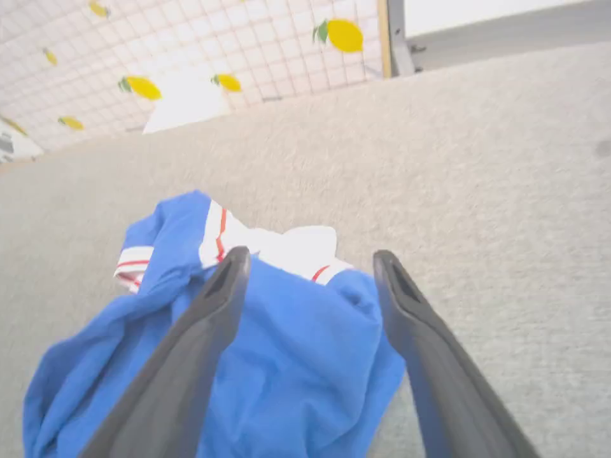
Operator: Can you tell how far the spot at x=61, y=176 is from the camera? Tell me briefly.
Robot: The estimated depth of the spot at x=61, y=176 from the camera is 417mm.
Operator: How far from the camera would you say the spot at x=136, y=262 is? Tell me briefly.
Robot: The depth of the spot at x=136, y=262 is 248mm.
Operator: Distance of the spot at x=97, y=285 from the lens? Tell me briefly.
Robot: The depth of the spot at x=97, y=285 is 276mm.
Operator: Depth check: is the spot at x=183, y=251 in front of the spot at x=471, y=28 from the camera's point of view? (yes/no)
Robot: Yes.
